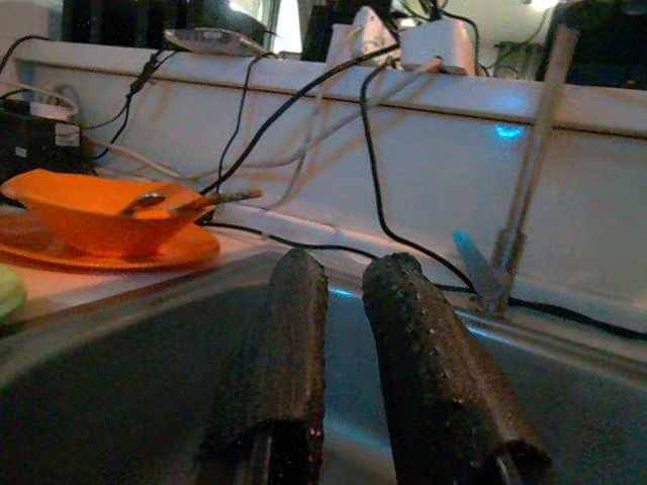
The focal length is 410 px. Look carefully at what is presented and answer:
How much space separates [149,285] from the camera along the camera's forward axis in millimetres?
348

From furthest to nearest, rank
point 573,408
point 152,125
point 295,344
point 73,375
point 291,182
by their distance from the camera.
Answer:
point 152,125 > point 291,182 > point 573,408 > point 73,375 > point 295,344

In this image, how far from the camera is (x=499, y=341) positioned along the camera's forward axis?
372 mm

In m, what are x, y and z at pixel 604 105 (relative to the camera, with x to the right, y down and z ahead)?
(0.266, -0.126, 0.381)

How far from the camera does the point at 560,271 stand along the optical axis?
0.432 metres

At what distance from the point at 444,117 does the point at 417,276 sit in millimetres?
406

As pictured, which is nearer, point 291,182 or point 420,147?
point 420,147

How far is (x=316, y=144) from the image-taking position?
513 mm

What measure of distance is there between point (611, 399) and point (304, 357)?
0.381m

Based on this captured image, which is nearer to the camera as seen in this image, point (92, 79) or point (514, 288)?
point (514, 288)

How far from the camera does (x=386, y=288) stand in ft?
0.276

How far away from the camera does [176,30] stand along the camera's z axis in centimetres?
52.8

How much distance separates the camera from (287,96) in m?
0.514

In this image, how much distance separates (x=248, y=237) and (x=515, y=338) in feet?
1.104

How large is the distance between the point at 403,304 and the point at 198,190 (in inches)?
21.59

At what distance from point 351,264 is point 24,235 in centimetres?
34.1

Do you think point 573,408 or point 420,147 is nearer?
point 573,408

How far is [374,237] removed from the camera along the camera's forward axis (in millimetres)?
503

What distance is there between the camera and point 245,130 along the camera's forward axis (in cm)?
54.6

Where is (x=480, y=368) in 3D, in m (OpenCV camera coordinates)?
(0.024, 0.020, 0.062)

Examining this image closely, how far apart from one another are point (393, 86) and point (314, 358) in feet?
1.416

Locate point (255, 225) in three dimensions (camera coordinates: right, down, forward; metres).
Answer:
(-0.095, -0.017, 0.563)

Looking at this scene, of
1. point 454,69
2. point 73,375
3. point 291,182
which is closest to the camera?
point 73,375
